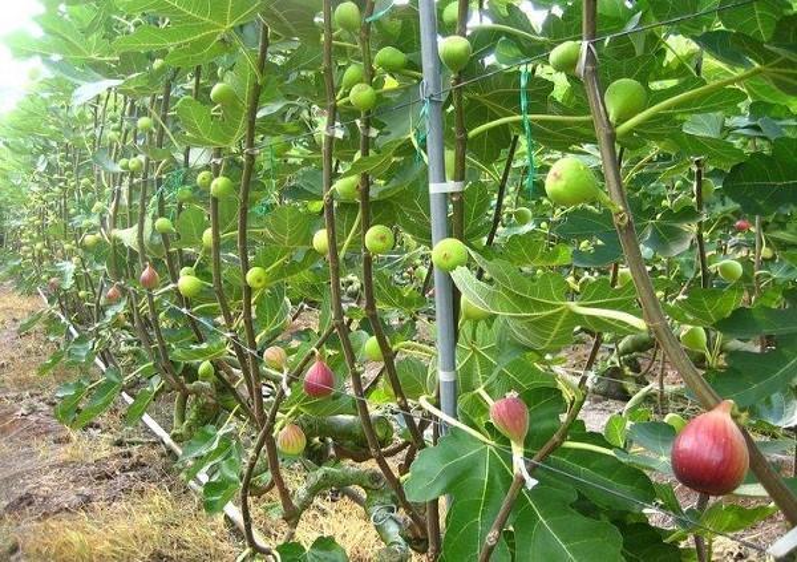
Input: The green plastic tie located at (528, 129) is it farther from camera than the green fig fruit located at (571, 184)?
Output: yes
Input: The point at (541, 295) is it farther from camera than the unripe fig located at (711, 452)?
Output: yes
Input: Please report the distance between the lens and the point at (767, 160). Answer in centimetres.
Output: 103.3
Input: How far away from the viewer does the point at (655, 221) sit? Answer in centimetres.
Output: 140.9
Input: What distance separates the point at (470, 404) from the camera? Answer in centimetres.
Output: 112.2
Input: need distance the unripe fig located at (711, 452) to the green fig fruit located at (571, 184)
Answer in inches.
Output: 9.1
